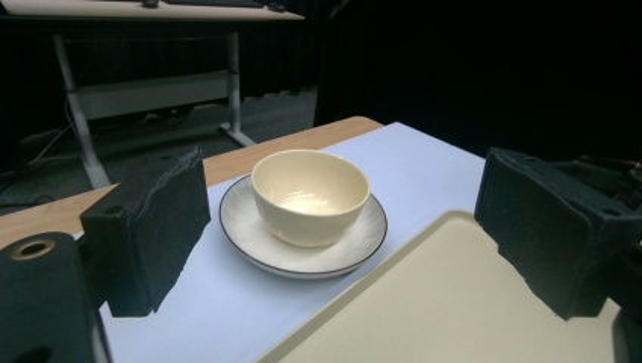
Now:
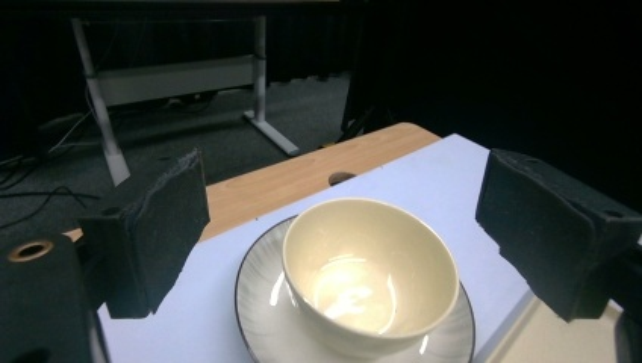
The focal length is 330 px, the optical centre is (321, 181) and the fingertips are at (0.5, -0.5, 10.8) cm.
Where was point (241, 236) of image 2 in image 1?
[221, 187]
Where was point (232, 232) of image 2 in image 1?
[214, 186]
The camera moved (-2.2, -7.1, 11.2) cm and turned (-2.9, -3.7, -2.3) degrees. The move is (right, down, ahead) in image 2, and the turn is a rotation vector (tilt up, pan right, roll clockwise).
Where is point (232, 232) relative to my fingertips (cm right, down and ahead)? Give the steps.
Same point in image 1: (214, 186)
Lens distortion: small
Without the rotation = (214, 186) rotated by (2.9, 3.7, 2.3) degrees = (237, 166)
Parallax in y = 166 - 232 = -66 px
Pixels from centre = 166 - 181 = -15 px
Depth = (focal length * move down - pixels from centre * move ahead) / parallax = (330 * (-7.1) - (-15) * 11.2) / (-66) = (-2343 - (-168)) / (-66) = -2175 / (-66) = 33.0 cm
Right of the camera = (x - centre x) * depth / focal length = (232 - 321) * 33.0 / 330 = -8.9 cm
Down from the camera = (y - centre y) * depth / focal length = (232 - 181) * 33.0 / 330 = 5.1 cm
Offset = (right, down, depth) - fingertips = (-8.9, 5.1, 33.0) - (0.5, -0.5, 10.8) = (-9.4, 5.6, 22.2) cm
Between the fingers? no
